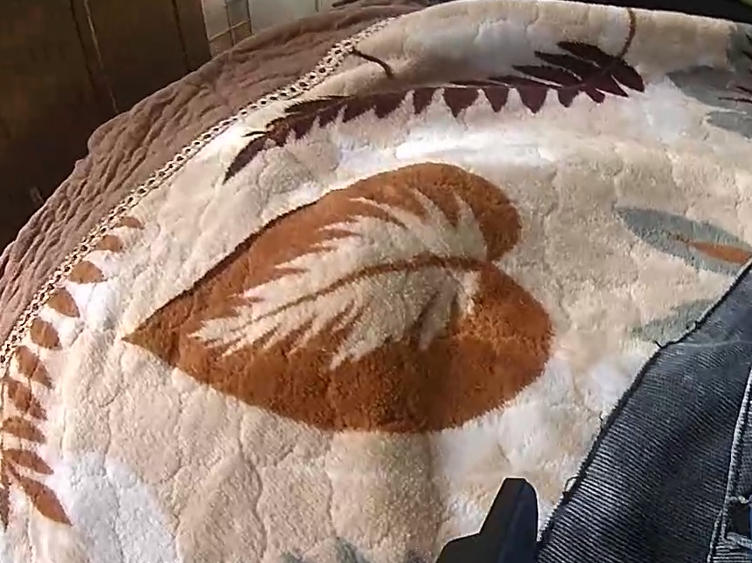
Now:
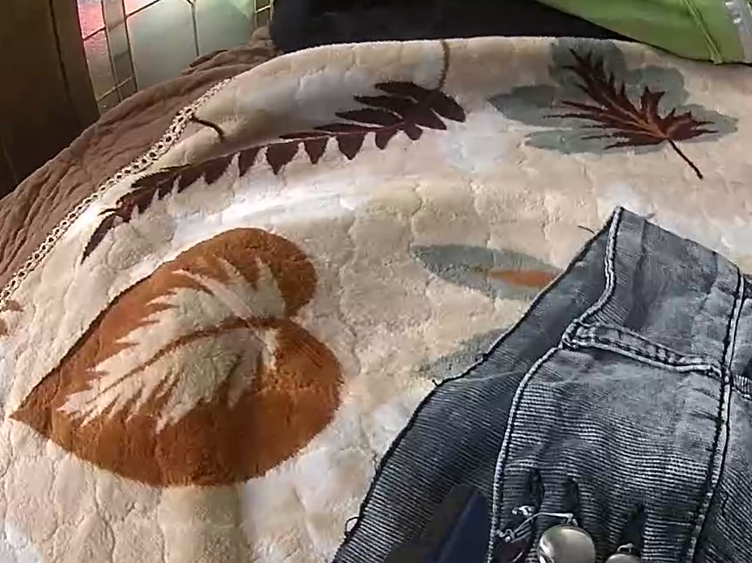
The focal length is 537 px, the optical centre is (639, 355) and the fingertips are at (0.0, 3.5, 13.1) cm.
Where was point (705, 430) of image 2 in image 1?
out of view
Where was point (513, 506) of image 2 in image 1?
out of view
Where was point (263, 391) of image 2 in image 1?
[458, 336]
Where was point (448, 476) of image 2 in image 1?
[680, 440]
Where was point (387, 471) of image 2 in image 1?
[616, 430]
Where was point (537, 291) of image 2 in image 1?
[739, 267]
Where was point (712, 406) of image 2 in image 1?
out of view
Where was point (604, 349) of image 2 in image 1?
out of view
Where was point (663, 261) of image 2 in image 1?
out of view
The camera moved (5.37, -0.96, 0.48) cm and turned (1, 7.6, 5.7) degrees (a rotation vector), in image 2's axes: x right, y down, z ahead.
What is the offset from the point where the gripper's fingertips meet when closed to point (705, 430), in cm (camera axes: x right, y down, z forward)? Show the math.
Same point in image 1: out of view, so can't triangulate
Depth by eye ≈ 16.8 cm
Right of the camera = (x - centre x) * depth / focal length = (705 - 639) * 16.8 / 537 = 2.1 cm
Down from the camera = (y - centre y) * depth / focal length = (430 - 355) * 16.8 / 537 = 2.3 cm
From the fingertips = (right, down, depth) - fingertips = (2.1, 2.3, 16.8) - (0.0, 3.5, 13.1) = (2.1, -1.2, 3.7) cm
Is that point where the fingertips would close? no
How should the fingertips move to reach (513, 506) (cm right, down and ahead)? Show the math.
Same point in image 1: out of view, so can't triangulate
Depth by eye ≈ 15.1 cm
Right of the camera ≈ -3.7 cm
Down from the camera ≈ 4.5 cm
From the fingertips = (right, down, depth) - fingertips = (-3.7, 4.5, 15.1) - (0.0, 3.5, 13.1) = (-3.7, 1.0, 2.0) cm
Is that point where the fingertips would close? no
